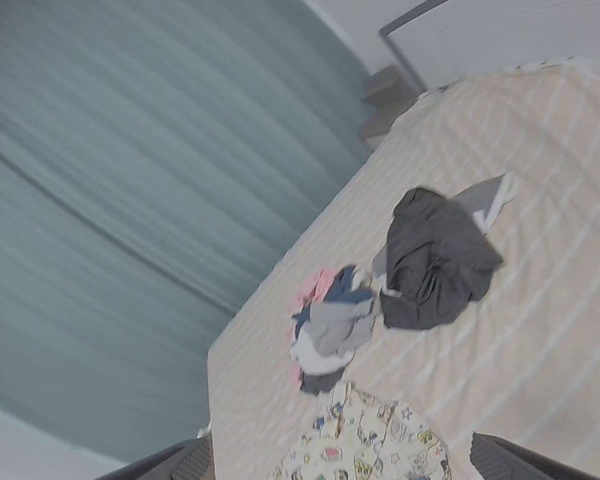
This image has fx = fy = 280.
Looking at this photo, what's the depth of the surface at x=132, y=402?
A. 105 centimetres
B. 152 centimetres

B

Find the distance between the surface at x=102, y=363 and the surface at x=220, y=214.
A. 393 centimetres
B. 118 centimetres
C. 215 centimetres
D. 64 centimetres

B

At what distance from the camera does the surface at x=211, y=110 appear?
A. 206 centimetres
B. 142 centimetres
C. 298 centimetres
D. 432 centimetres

B

